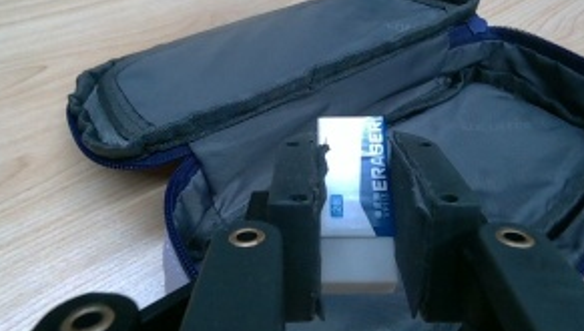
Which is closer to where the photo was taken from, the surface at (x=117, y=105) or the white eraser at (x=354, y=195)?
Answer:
The white eraser at (x=354, y=195)
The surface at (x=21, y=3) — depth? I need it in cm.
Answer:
28.0 cm
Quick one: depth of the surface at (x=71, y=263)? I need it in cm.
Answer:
18.1 cm
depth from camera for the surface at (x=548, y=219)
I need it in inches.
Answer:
7.0 in
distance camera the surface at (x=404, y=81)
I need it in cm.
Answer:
22.8 cm
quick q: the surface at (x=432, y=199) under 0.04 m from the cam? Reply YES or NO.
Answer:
NO
